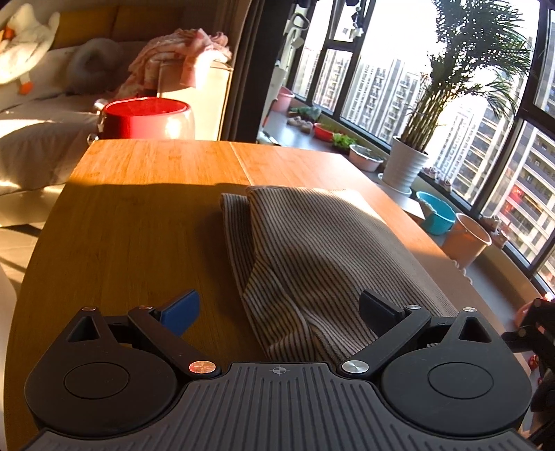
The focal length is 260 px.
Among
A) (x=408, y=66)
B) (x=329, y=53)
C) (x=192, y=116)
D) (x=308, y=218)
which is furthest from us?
(x=329, y=53)

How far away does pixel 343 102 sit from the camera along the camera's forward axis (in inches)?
109.47

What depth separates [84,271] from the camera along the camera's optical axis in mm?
180

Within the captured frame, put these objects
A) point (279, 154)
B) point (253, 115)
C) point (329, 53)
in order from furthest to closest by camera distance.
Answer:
point (329, 53) > point (253, 115) > point (279, 154)

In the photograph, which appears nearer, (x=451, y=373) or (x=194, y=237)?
(x=451, y=373)

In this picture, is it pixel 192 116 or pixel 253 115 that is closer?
pixel 192 116

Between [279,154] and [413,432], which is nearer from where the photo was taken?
[413,432]

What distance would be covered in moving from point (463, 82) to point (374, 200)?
1787mm

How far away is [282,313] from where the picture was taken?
176mm

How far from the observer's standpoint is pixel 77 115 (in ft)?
2.132

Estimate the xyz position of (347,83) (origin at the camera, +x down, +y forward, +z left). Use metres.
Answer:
(-1.732, 2.666, -0.814)

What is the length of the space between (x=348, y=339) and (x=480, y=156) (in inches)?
83.81

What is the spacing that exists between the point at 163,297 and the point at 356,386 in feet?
0.577

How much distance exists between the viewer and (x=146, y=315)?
8.7cm

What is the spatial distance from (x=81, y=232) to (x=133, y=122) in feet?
1.063

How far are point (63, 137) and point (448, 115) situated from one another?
8.078 feet

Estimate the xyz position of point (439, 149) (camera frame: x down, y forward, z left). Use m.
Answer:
(-0.676, 1.825, -1.361)

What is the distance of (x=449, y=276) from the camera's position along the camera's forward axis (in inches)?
12.23

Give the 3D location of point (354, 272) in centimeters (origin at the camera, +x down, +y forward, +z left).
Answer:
(3.3, 19.4, -5.9)

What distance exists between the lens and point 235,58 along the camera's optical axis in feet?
2.883

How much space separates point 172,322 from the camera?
0.339ft

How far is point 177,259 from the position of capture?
225 millimetres

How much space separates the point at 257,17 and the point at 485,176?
185.9 cm
